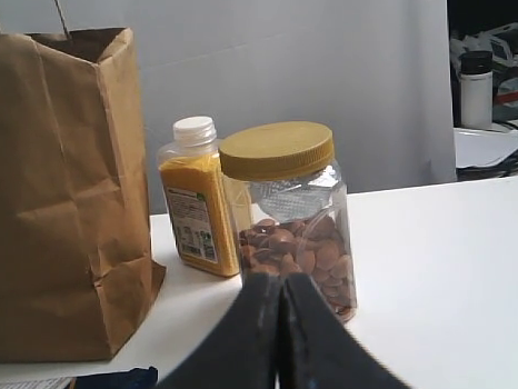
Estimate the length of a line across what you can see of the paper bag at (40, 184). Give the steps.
True size ≈ 30.4 cm
Endpoints: (40, 35), (40, 360)
Size in pixels = 360 - 35 = 325 px
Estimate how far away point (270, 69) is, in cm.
88.2
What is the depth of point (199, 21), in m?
0.859
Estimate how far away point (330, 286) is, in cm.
44.6
